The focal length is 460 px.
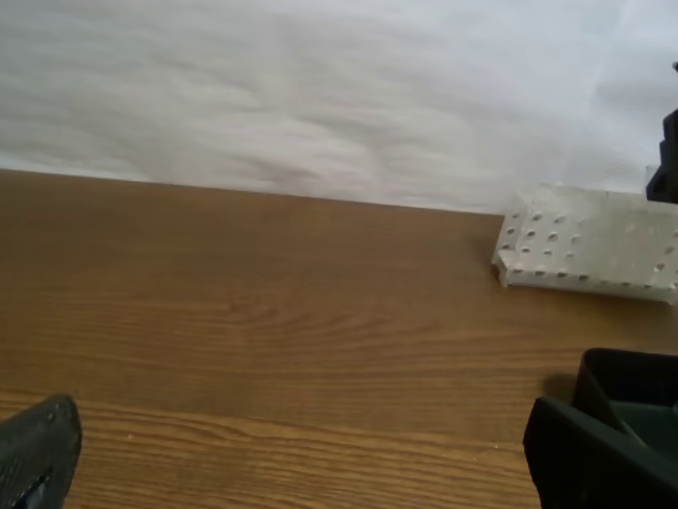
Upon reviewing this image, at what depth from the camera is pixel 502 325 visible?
0.426 m

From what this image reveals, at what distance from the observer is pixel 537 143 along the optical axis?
59.7cm

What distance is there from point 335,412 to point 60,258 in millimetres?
321

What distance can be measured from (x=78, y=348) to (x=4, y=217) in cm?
27.0

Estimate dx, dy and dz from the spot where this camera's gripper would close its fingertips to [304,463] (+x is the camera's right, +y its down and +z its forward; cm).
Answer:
(-1.3, 9.2, 18.3)

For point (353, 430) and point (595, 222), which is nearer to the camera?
point (353, 430)

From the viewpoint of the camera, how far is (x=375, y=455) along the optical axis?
11.46 inches

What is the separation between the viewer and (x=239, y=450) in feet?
0.920

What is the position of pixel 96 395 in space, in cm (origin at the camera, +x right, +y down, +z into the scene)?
(-16.7, 9.7, 30.1)

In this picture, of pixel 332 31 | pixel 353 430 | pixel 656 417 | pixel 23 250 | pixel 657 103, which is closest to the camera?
pixel 353 430

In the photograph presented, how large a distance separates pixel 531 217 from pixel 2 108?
0.646 meters

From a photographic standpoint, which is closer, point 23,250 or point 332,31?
point 23,250

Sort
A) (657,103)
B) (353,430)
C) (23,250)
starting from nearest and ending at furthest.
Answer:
(353,430), (23,250), (657,103)

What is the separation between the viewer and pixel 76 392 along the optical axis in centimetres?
30.1

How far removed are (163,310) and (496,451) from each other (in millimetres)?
280

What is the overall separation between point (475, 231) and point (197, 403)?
41.3cm

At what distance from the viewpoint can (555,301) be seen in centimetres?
47.2

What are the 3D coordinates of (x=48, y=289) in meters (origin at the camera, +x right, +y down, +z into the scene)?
(-0.263, 0.031, 0.393)

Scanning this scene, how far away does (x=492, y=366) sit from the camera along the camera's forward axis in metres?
0.376

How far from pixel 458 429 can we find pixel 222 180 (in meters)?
0.436

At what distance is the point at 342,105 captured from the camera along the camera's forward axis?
0.567 meters

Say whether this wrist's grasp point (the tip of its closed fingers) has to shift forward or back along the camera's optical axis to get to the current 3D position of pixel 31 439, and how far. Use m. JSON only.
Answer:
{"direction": "back", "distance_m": 0.018}

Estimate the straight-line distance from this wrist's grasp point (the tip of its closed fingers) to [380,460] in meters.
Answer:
0.216

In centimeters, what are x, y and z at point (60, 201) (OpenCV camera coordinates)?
(-34.7, -6.6, 54.0)

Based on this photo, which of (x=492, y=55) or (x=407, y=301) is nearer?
(x=407, y=301)

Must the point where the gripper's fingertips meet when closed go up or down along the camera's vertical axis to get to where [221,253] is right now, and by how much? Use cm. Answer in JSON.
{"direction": "up", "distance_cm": 3.7}

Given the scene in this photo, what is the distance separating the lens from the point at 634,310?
0.472 metres
